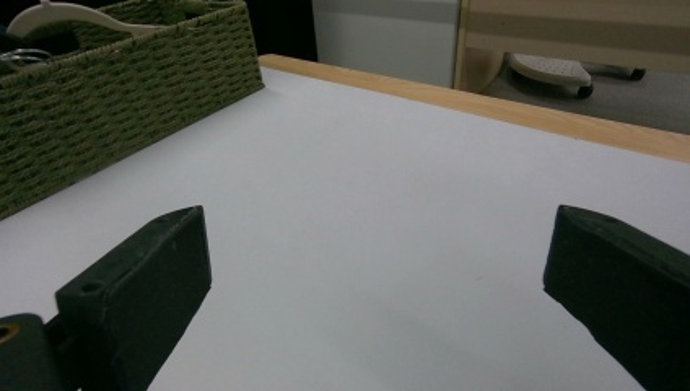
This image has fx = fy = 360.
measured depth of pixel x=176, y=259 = 75 mm.
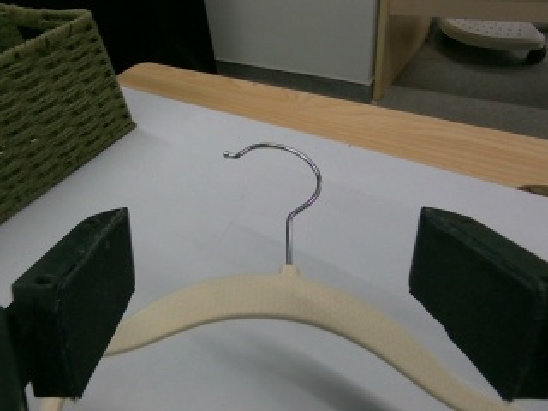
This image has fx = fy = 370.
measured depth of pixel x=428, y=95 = 1480 mm.
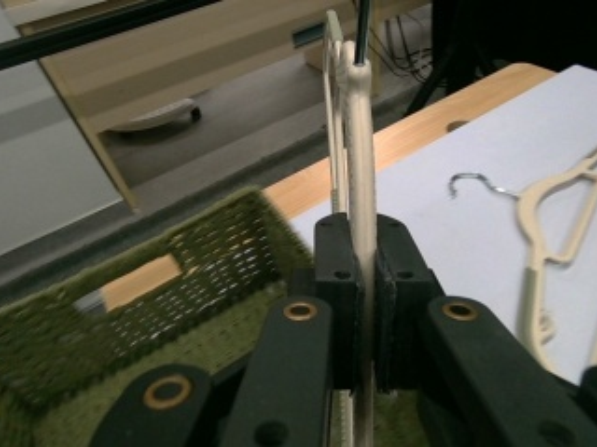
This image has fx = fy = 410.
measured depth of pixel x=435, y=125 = 628 mm.
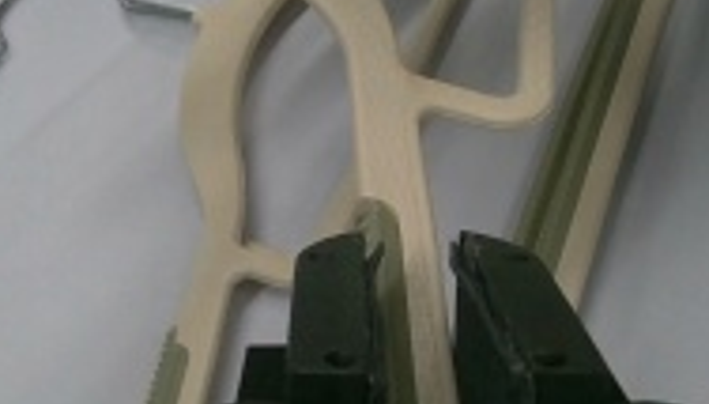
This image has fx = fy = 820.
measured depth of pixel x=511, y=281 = 90 mm.
